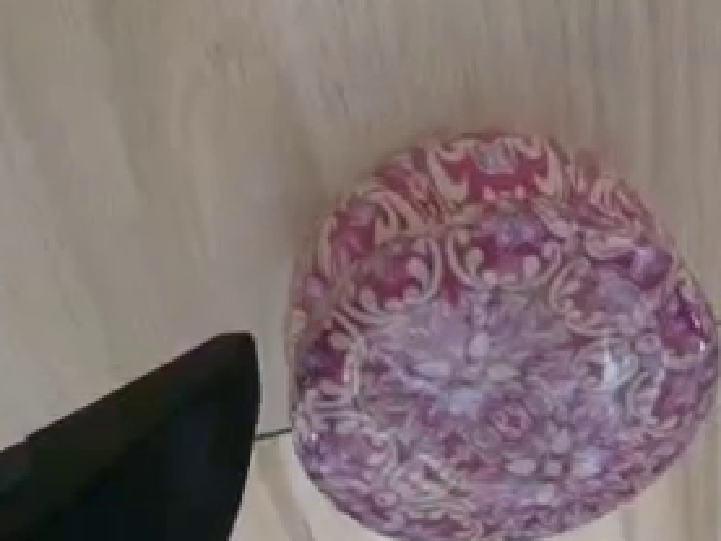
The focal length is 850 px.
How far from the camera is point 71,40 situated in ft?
0.514

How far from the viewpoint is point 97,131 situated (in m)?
0.166

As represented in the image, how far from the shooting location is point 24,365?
0.196 meters

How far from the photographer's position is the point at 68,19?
6.09 inches

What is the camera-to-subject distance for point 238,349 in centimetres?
10.2

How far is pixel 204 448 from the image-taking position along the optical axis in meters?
0.091

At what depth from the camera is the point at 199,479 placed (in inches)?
3.55

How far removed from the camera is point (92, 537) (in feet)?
0.230

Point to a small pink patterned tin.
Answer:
(506, 344)
